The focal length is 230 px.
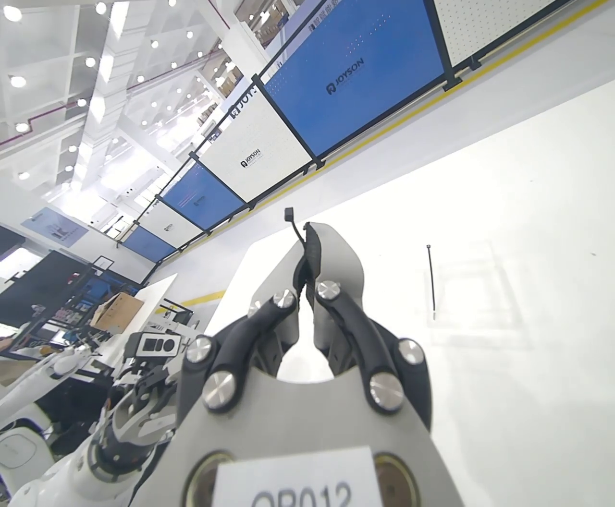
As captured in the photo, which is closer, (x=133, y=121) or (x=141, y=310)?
(x=141, y=310)

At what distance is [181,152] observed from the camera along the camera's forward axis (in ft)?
19.09

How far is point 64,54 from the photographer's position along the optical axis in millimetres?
4438

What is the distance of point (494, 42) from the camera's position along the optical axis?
1.60 meters

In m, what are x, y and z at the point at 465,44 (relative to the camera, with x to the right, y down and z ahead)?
(1.151, -1.486, 1.631)

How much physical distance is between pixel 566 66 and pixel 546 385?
1.97 metres

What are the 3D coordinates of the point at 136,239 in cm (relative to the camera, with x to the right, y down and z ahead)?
(-346.2, -4.6, 418.9)

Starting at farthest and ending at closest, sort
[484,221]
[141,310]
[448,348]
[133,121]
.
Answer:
[133,121] → [141,310] → [484,221] → [448,348]

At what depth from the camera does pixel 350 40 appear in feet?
5.69

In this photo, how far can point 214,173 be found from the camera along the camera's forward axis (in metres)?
2.90

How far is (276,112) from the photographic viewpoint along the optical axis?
222.8 centimetres

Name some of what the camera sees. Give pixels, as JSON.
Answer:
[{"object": "zip tie", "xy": [288, 214]}]

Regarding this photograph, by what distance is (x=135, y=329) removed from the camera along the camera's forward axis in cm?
127.8

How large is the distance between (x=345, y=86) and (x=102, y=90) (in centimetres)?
631.0

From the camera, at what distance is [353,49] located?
177.4 cm

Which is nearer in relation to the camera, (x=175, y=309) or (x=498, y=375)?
(x=498, y=375)

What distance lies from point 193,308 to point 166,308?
25.5 cm

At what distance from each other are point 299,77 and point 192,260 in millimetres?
2916
